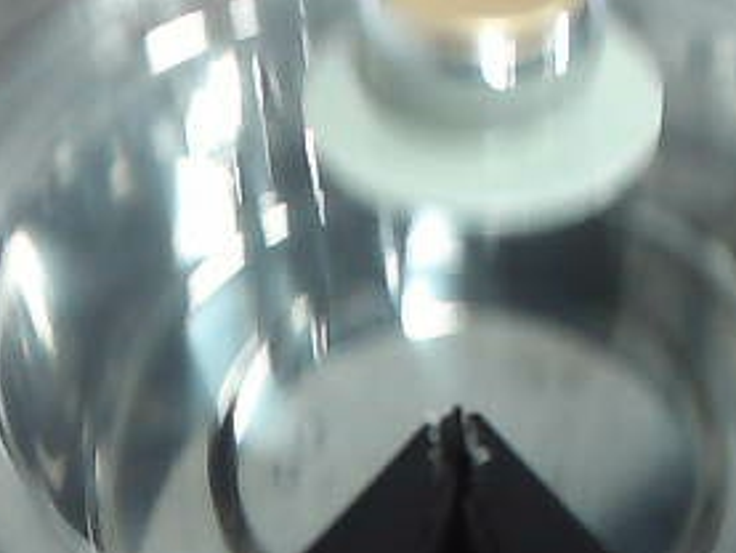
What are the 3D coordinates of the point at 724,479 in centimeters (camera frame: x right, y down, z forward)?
(9.6, 5.5, 32.4)

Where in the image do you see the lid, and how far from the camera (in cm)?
(463,293), 36.0 cm

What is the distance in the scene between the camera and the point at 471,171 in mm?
214

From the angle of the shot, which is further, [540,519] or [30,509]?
[30,509]

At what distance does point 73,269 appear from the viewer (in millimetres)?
293

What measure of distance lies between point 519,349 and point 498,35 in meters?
0.169

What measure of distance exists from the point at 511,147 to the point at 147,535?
0.145 m

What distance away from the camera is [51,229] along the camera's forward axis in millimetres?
287

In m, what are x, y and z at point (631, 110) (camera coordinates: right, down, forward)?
(0.048, -0.030, 0.215)

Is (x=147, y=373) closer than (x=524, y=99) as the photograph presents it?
No

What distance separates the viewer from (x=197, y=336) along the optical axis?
1.097 ft

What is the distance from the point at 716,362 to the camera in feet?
1.114

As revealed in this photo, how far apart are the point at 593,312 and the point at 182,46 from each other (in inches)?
5.64

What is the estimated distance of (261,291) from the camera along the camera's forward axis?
0.345 meters

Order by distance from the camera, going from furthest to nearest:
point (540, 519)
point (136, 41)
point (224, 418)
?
point (224, 418) → point (136, 41) → point (540, 519)

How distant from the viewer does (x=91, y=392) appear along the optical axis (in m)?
0.297

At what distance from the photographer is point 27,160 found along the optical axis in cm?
28.2

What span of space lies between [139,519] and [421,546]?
0.210 meters
